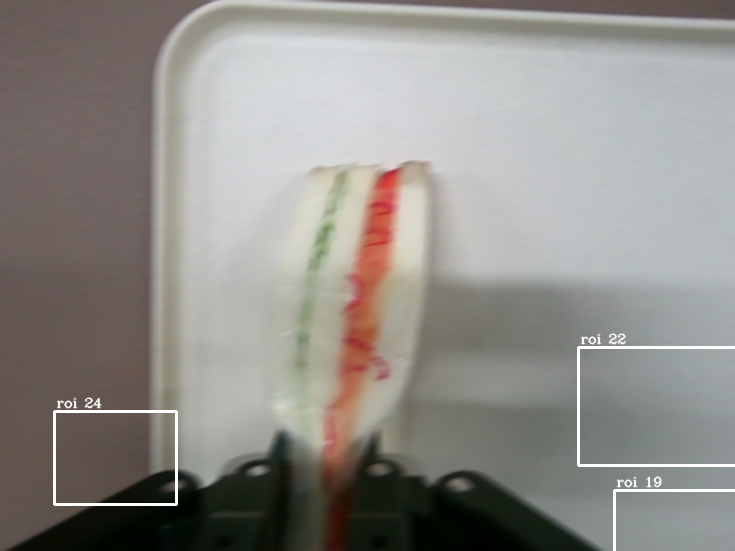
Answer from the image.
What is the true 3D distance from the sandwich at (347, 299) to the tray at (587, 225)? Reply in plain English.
Around 0.108 metres.
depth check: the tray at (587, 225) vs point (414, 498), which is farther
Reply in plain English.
The tray at (587, 225) lies farther out.
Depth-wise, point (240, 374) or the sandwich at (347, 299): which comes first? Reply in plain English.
The sandwich at (347, 299), by the look of it.
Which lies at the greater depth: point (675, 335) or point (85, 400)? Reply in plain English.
Point (85, 400) is more distant.
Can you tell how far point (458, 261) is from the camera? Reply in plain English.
I'd say 0.203 metres.
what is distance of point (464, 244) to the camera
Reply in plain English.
0.202 metres or so.
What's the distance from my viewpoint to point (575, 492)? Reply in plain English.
It's 0.212 metres away.
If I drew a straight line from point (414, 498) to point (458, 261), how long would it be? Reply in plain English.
The distance is about 0.112 metres.
